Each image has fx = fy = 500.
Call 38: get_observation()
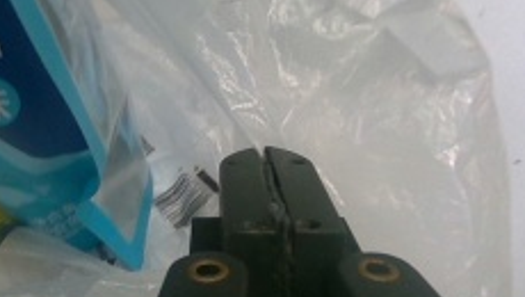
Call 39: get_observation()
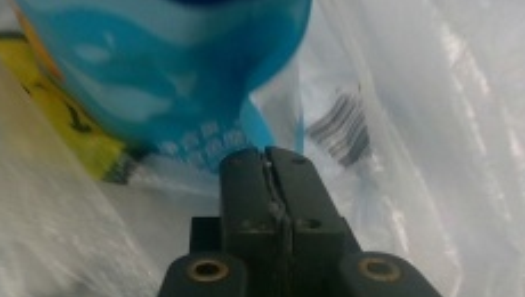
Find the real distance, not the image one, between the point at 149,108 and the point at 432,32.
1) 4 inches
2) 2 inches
1
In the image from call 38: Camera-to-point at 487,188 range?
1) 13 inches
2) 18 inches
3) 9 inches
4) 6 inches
3
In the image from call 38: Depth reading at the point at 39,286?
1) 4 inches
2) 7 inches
2
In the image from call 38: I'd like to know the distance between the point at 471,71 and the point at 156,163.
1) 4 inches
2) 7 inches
2
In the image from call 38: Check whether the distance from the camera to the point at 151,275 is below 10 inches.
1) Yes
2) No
1
